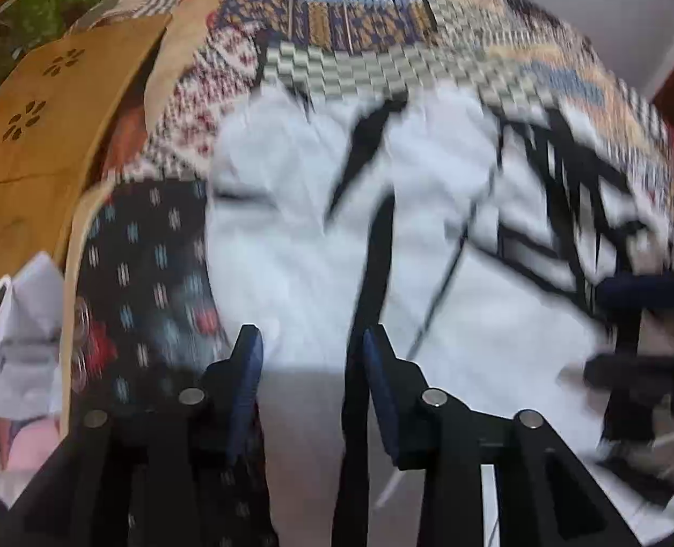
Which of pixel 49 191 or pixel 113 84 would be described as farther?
pixel 113 84

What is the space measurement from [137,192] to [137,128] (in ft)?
0.679

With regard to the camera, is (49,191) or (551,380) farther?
(49,191)

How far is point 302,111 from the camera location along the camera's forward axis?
13.0 cm

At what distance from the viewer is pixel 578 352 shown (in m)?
0.113

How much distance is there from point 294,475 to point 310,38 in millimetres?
383

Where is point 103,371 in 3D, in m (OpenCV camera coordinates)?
(-0.102, 0.046, 0.115)

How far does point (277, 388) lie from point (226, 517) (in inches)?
2.62

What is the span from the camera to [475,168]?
133 millimetres

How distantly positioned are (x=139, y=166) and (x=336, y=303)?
0.478 ft

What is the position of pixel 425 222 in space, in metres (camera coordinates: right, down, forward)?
(0.036, -0.020, 0.131)

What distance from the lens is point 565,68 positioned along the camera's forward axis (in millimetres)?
282

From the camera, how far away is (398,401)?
0.082m

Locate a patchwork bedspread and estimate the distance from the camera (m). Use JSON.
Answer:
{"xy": [366, 25], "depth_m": 0.324}

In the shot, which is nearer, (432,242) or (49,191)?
(432,242)

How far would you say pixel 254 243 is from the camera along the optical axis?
0.422 ft

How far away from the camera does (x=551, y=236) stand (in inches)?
5.17

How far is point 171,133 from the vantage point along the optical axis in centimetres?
19.8
